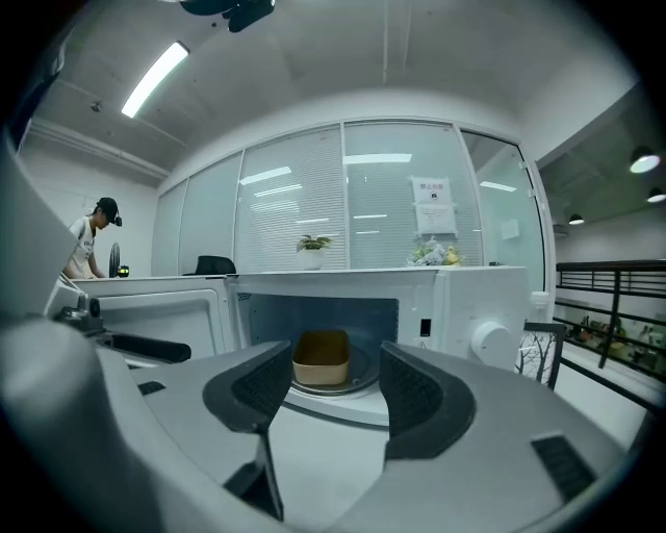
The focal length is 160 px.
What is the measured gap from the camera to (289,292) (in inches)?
8.77

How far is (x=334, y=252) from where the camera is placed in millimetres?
1160

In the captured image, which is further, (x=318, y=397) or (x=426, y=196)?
(x=426, y=196)

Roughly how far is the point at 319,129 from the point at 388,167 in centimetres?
76.8

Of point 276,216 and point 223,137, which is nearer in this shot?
point 276,216

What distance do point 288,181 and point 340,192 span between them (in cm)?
48.4

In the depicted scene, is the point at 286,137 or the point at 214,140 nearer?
the point at 286,137

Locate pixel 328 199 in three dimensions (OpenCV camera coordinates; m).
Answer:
(-0.049, -0.524, 1.177)

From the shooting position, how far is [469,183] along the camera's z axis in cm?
96.3

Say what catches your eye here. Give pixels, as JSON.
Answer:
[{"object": "tan food container", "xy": [322, 359]}]

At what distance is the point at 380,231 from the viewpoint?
3.614 feet

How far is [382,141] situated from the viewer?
1105mm

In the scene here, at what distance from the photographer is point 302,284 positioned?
216 mm

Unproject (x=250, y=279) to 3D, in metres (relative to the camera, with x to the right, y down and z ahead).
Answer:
(-0.145, 0.023, 0.250)

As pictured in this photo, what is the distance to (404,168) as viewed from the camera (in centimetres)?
107.0

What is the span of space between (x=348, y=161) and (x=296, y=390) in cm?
143.2

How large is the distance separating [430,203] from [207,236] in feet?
7.015

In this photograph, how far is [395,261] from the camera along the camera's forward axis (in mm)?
1079
